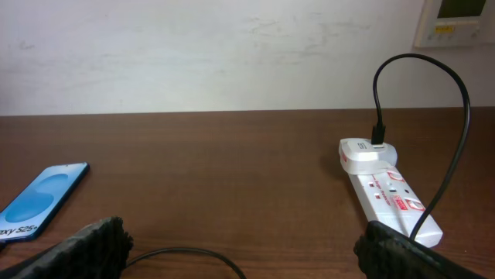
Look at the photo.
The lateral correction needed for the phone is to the left.
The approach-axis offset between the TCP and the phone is 19 centimeters.
